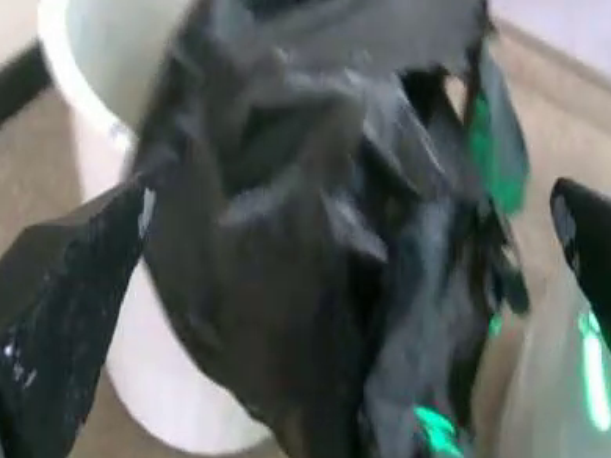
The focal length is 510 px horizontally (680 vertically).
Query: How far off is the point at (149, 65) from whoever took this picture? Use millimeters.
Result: It's roughly 413 mm from the lens.
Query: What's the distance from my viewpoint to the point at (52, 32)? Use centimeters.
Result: It's roughly 27.6 cm from the lens.
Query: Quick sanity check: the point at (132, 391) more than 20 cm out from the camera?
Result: Yes.
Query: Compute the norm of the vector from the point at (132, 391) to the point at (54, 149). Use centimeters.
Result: My estimate is 27.7 cm.
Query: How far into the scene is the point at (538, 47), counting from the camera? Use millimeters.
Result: 1016 mm.
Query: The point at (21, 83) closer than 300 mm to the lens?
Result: No.
